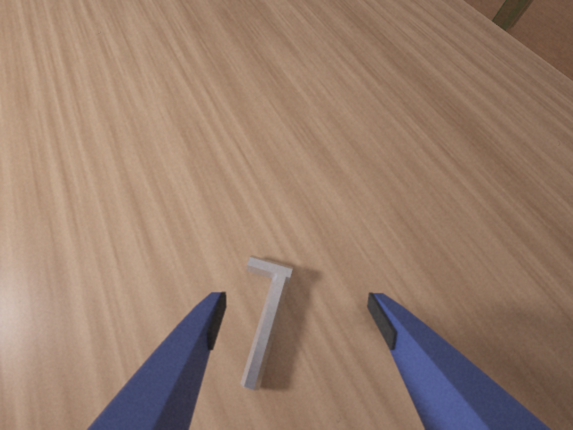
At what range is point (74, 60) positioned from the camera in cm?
23.3

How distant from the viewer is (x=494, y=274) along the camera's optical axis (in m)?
0.164

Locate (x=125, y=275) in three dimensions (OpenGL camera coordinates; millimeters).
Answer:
(-94, -35, -157)

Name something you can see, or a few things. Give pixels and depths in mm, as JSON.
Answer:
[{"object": "hex key", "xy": [266, 318], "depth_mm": 141}]

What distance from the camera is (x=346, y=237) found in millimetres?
171

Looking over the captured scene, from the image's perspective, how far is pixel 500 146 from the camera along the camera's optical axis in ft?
0.677

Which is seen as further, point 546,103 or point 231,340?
point 546,103

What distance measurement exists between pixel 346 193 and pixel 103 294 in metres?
0.160

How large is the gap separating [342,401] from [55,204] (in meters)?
0.209

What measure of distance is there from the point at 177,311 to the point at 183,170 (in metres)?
0.094

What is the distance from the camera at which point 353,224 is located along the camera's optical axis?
0.175 m

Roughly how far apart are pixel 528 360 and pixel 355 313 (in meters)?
0.094

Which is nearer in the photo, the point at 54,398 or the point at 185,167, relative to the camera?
the point at 54,398

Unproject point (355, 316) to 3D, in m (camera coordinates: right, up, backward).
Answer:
(0.039, -0.057, -0.151)

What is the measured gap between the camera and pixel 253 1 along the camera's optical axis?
27.9cm

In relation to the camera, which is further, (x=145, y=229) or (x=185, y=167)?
(x=185, y=167)

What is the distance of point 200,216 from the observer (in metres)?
0.174

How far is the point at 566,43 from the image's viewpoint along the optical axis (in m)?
1.541
